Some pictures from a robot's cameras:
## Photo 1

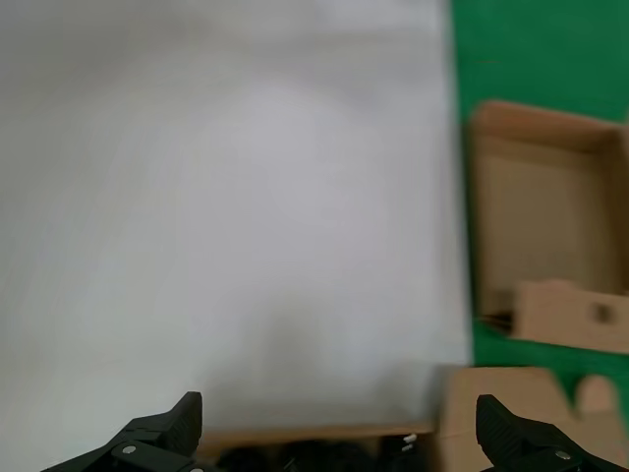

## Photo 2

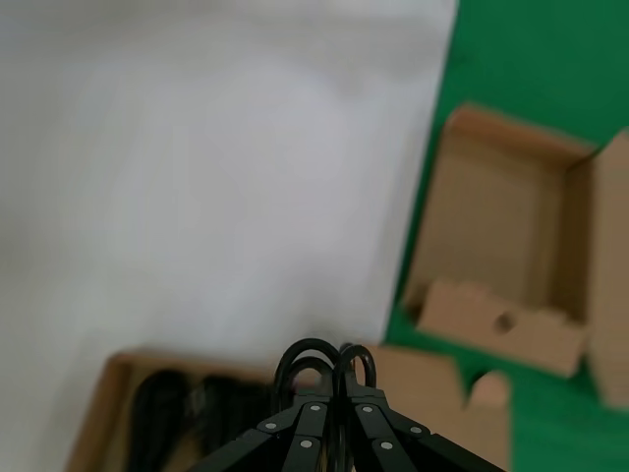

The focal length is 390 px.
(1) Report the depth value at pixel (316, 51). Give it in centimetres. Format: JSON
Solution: {"answer_cm": 48.0}
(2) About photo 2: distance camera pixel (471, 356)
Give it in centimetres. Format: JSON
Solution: {"answer_cm": 42.0}
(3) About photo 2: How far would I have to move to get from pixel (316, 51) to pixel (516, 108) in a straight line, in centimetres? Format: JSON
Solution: {"answer_cm": 27.2}
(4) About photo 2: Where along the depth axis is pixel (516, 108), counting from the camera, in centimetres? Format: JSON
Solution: {"answer_cm": 50.5}
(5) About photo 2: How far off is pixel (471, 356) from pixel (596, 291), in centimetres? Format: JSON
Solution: {"answer_cm": 14.5}
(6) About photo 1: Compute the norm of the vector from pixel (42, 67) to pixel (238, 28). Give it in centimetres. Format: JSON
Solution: {"answer_cm": 21.3}
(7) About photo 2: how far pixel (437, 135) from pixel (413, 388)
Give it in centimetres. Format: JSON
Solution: {"answer_cm": 30.1}
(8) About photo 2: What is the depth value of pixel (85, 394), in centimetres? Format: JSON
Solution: {"answer_cm": 35.5}
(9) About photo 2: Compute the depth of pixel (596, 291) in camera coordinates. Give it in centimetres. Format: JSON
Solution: {"answer_cm": 39.9}
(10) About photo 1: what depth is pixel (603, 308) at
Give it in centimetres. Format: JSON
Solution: {"answer_cm": 33.4}
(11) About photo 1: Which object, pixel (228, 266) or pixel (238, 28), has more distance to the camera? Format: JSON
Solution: {"answer": "pixel (238, 28)"}
